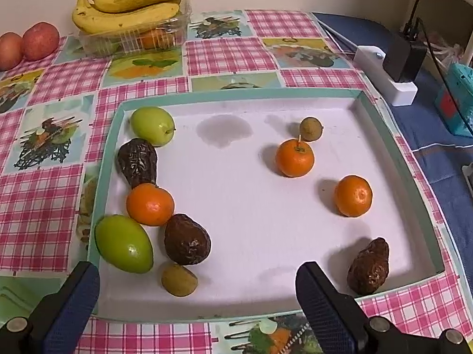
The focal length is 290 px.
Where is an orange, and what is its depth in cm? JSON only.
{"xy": [150, 205], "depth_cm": 22.8}
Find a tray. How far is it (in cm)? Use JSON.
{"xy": [266, 222], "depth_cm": 24.4}
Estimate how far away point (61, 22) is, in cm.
49.8
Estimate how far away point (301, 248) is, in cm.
22.8
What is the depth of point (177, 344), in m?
0.195
